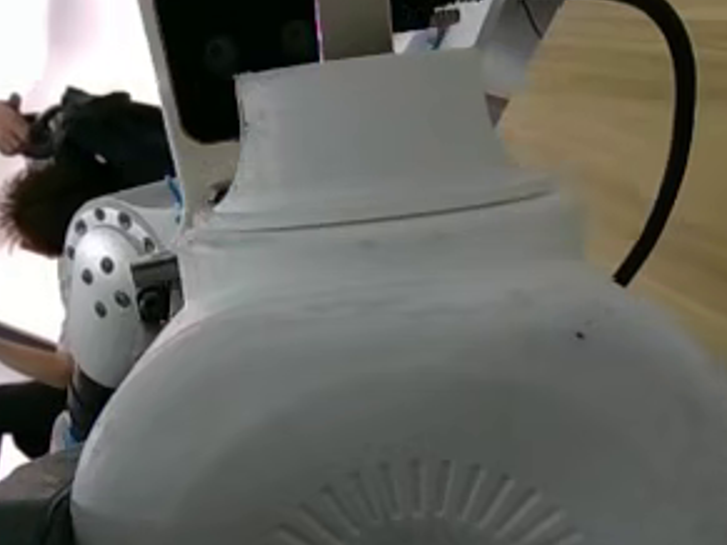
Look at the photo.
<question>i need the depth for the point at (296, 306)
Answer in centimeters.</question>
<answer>7.7</answer>
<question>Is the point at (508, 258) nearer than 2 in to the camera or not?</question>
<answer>No.</answer>
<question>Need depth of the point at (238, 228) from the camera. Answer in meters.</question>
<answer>0.084</answer>
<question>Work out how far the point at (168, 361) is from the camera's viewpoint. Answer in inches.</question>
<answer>3.0</answer>
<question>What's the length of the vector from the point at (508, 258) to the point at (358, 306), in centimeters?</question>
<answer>1.4</answer>
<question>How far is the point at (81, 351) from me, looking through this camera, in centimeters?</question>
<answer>32.3</answer>
